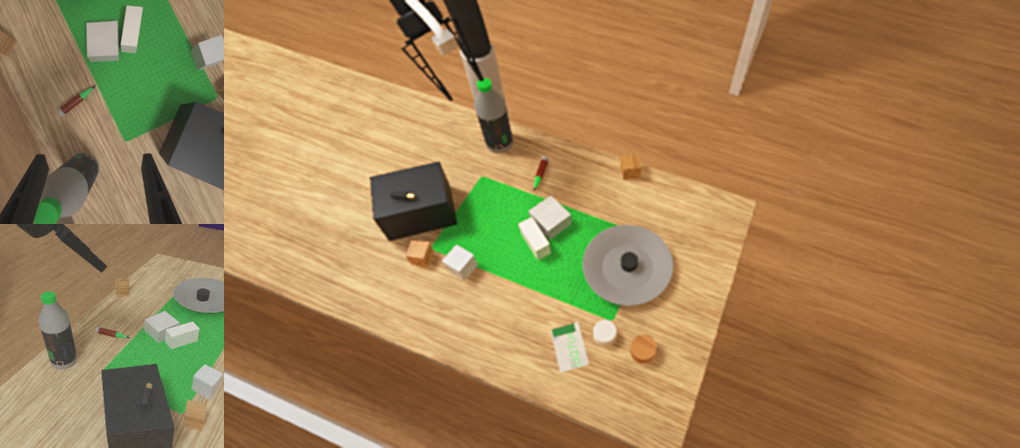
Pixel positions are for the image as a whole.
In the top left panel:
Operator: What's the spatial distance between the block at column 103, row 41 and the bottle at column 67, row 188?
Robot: Around 26.5 cm.
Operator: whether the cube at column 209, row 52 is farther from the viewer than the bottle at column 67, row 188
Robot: Yep.
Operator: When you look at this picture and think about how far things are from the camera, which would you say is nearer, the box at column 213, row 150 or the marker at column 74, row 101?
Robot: The box.
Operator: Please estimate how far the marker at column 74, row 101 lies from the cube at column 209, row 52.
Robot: Around 27.1 cm.
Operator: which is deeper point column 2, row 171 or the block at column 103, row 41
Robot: Point column 2, row 171.
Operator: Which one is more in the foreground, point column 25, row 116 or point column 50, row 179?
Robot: Point column 50, row 179.
